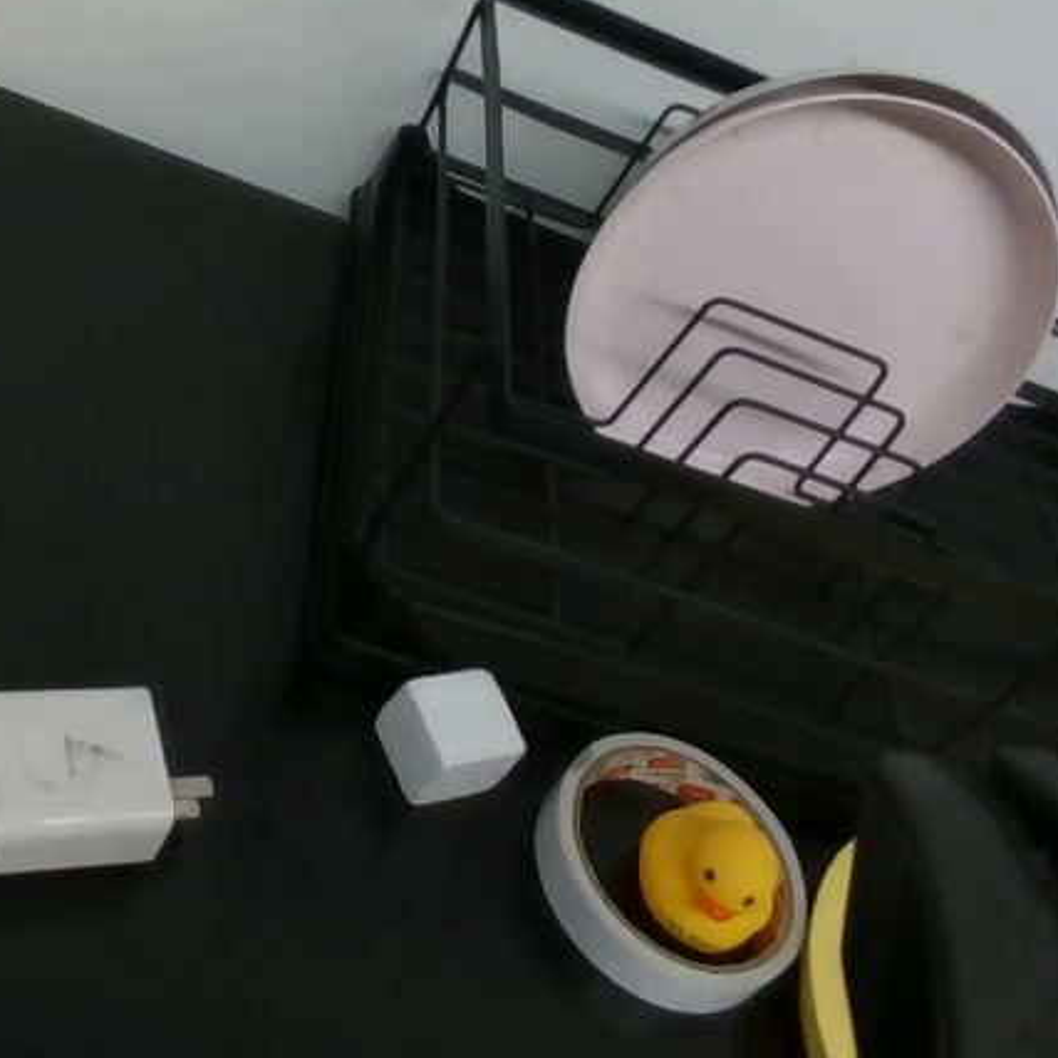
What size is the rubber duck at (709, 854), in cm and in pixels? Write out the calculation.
Physical size ≈ 5.1 cm
Edge pixels: (709, 801), (709, 952)
Size in pixels = 952 - 801 = 151 px
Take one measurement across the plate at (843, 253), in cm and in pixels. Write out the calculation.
Physical size ≈ 18.7 cm
Edge pixels: (612, 214), (1031, 361)
Size in pixels = sqrt((1031 - 612)^2 + (361 - 214)^2) = 444 px
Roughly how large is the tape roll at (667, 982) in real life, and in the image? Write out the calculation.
Physical size ≈ 9.4 cm
Edge pixels: (572, 760), (764, 984)
Size in pixels = sqrt((764 - 572)^2 + (984 - 760)^2) = 295 px
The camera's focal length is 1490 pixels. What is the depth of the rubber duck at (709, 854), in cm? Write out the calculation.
Depth = focal length * physical size / size in pixels = 1490 * 5.1 / 151 = 50.3 cm
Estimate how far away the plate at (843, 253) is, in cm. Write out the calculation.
Depth = focal length * physical size / size in pixels = 1490 * 18.7 / 444 = 62.8 cm
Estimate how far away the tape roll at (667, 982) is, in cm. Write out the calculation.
Depth = focal length * physical size / size in pixels = 1490 * 9.4 / 295 = 47.5 cm
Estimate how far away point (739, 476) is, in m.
0.66
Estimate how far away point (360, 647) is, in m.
0.54
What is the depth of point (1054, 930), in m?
0.08
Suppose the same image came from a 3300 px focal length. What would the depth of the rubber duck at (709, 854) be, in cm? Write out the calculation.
Depth = focal length * physical size / size in pixels = 3300 * 5.1 / 151 = 111.5 cm
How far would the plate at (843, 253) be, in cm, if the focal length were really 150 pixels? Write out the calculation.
Depth = focal length * physical size / size in pixels = 150 * 18.7 / 444 = 6.3 cm
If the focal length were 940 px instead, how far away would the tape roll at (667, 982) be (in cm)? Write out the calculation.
Depth = focal length * physical size / size in pixels = 940 * 9.4 / 295 = 30.0 cm
